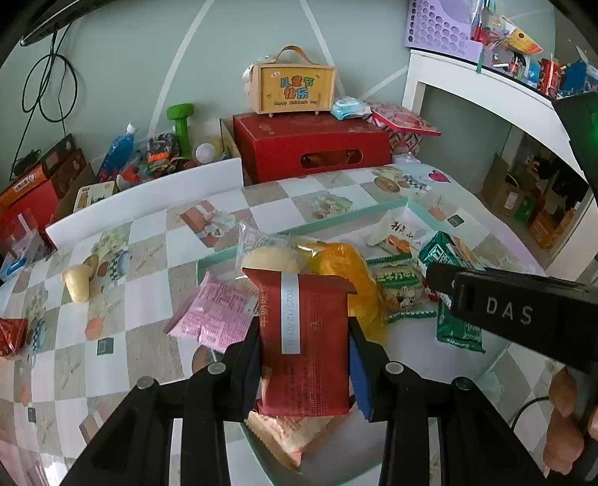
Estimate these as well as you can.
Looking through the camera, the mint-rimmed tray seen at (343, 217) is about 29.0 centimeters away.
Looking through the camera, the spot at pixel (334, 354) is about 9.7 centimeters away.
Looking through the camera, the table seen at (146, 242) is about 28.2 centimeters away.
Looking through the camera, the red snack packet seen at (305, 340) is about 9.9 centimeters away.
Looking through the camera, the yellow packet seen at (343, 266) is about 20.4 centimeters away.
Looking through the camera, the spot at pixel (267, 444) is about 11.6 centimeters away.
